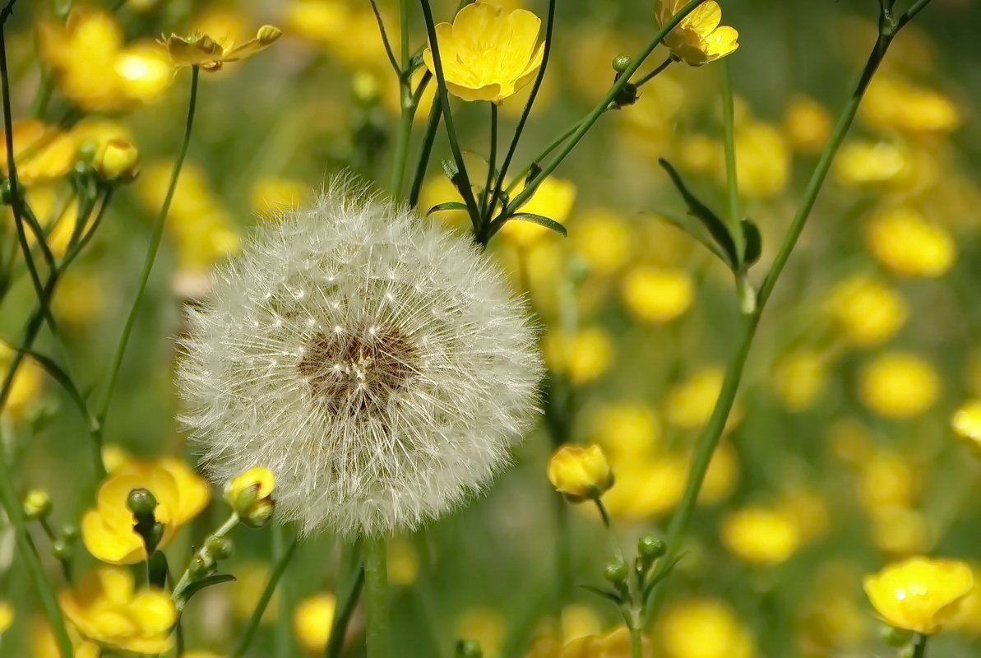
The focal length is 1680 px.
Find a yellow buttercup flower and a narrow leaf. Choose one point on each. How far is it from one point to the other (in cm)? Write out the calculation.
Yellow buttercup flower: at (120, 518), depth ~ 23.4 cm
Narrow leaf: at (703, 215), depth ~ 23.8 cm
Offset in the image plane ~ 9.2 cm
Depth offset = 23.8 - 23.4 = 0.4 cm
Distance = sqrt(offset in the image plane**2 + depth offset**2) = sqrt(9.2**2 + 0.4**2) = 9.2 cm
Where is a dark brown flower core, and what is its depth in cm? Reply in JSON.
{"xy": [358, 367], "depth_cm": 23.7}
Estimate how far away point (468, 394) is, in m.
0.237
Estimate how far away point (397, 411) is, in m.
0.236
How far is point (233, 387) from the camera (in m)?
0.238
